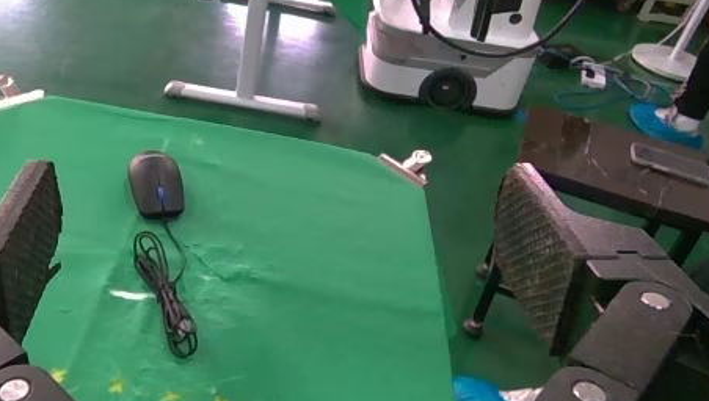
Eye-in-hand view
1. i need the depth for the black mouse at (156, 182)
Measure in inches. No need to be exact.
About 35 inches.
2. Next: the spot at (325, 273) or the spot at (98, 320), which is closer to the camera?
The spot at (98, 320).
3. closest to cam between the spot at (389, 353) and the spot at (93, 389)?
The spot at (93, 389).
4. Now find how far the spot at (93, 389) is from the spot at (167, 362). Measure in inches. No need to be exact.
About 3 inches.
